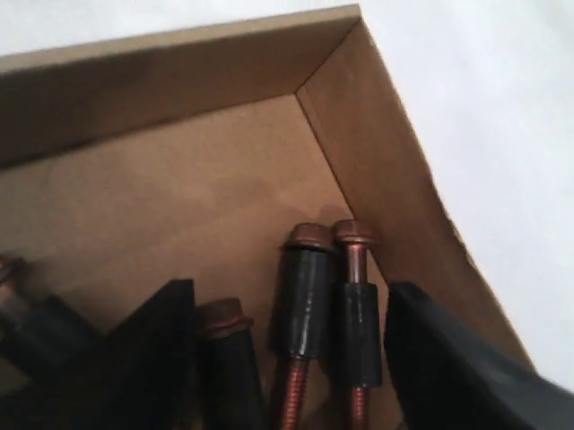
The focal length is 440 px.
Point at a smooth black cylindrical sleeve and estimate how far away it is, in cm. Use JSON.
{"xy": [355, 353], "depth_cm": 14.5}
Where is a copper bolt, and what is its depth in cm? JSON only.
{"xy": [221, 318], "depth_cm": 13.3}
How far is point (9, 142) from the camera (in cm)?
11.9
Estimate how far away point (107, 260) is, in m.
0.133
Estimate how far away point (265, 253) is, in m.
0.160
